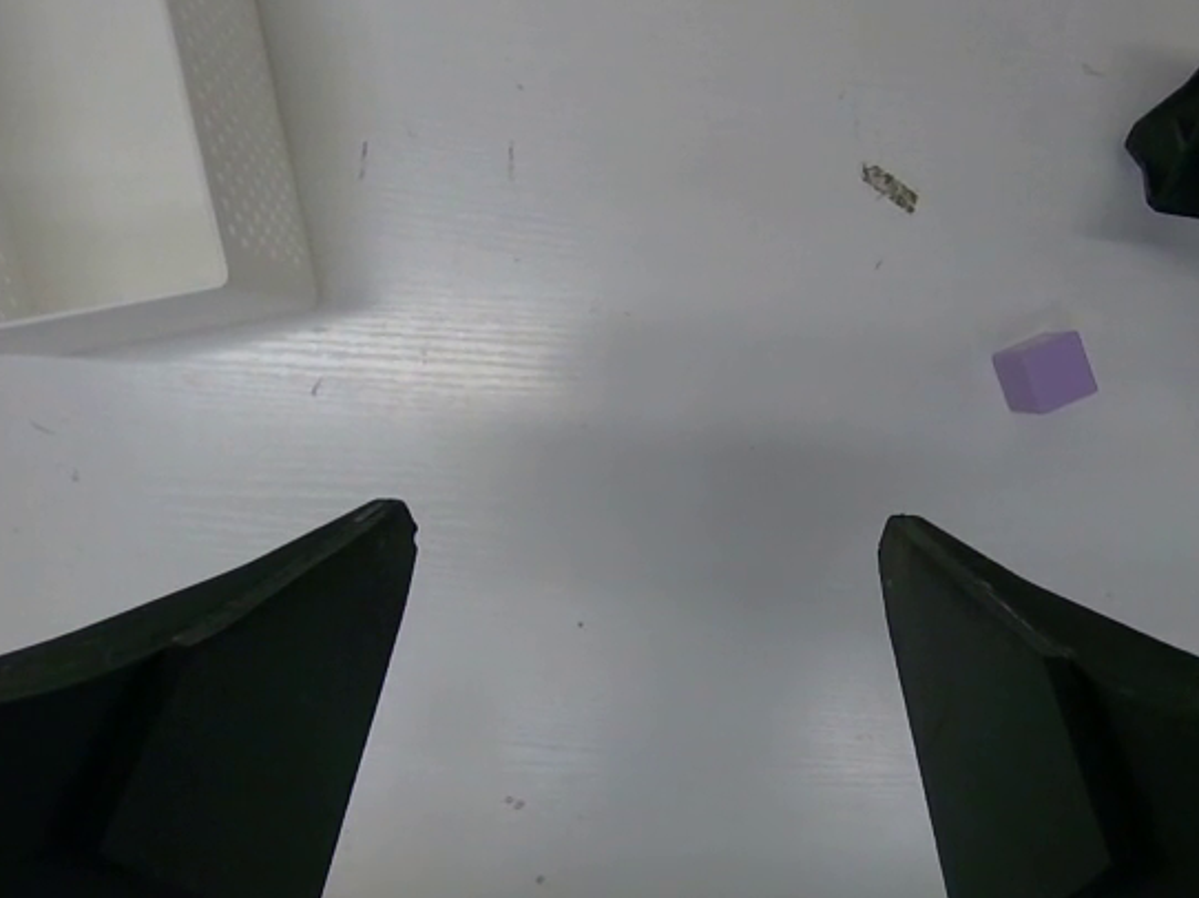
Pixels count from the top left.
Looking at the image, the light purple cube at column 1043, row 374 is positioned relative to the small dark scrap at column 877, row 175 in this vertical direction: down.
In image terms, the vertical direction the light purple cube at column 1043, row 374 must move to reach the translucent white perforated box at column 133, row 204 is up.
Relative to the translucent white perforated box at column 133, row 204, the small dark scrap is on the right in the image.
